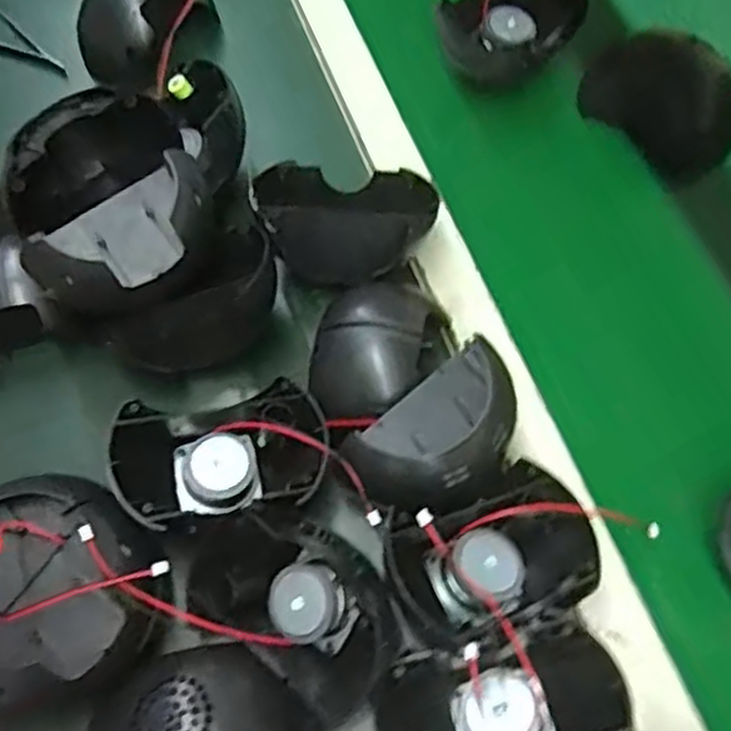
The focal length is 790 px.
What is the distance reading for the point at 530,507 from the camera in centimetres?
47.5

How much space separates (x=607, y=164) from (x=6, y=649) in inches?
23.27

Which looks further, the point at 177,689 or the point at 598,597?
the point at 598,597

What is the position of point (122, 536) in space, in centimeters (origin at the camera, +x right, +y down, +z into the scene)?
(-14.7, 10.3, 47.5)

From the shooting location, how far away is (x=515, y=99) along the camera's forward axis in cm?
70.7

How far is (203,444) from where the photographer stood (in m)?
0.505

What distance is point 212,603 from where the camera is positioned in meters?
0.468

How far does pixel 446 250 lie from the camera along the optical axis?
60.6 centimetres

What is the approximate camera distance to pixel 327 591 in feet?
1.531

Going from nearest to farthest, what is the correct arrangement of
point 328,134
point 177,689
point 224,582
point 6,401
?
point 177,689
point 224,582
point 6,401
point 328,134

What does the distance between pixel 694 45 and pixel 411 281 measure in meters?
0.298

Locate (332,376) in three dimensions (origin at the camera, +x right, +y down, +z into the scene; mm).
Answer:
(-22, 7, 525)

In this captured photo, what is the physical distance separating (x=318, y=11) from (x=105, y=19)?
1.846 feet

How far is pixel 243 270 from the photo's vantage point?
0.510 m

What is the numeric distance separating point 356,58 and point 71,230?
89.7cm

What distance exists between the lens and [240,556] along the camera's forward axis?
0.479 metres

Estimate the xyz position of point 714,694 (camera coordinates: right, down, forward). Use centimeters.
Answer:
(24.5, 23.1, 56.7)

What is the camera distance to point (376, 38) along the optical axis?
1.782 m

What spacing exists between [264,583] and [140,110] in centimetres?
33.2

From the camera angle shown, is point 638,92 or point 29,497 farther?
point 638,92

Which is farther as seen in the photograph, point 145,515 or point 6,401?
point 6,401

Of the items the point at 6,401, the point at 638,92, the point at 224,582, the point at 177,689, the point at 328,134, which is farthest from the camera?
the point at 328,134

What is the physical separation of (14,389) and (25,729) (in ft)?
0.771
